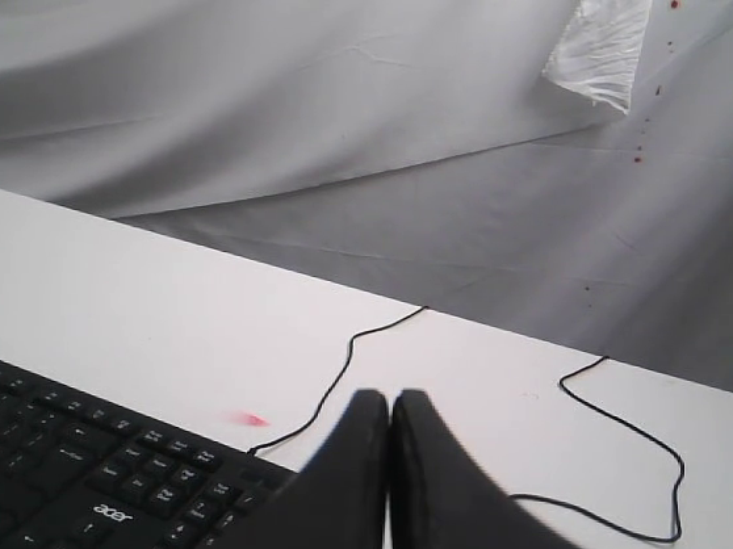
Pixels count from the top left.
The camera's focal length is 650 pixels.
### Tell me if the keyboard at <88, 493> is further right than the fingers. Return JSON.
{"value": false}

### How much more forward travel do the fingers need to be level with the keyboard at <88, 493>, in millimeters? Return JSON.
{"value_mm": 203}

